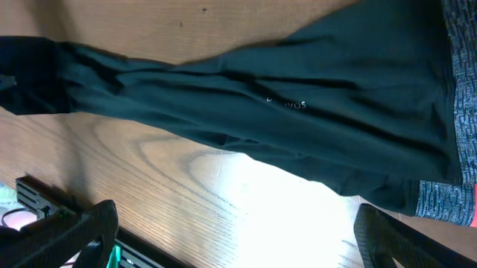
The gap from the gripper tips to the black garment at (329,103) is around 0.18 m.
